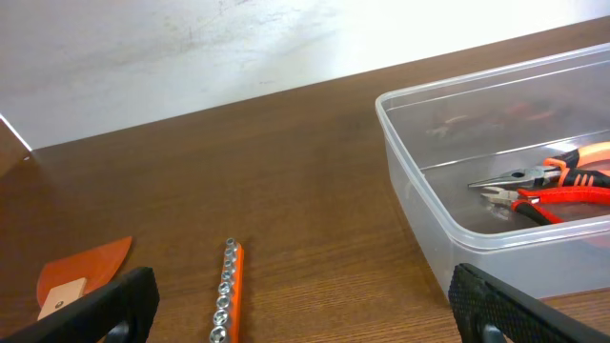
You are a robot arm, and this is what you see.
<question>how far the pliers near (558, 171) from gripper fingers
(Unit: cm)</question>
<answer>31.3 centimeters</answer>
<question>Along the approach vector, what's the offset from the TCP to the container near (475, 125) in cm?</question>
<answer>23.7 centimeters</answer>
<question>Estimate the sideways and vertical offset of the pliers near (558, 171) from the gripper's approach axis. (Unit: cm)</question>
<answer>right by 24.0 centimeters; down by 5.5 centimeters</answer>
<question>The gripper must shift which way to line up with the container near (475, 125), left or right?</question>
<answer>right</answer>
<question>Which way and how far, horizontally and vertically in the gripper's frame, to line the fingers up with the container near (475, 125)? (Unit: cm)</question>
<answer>right by 17.5 centimeters; down by 2.4 centimeters</answer>
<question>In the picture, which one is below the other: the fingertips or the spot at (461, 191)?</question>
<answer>the fingertips</answer>
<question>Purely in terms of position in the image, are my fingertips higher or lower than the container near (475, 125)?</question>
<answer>lower</answer>
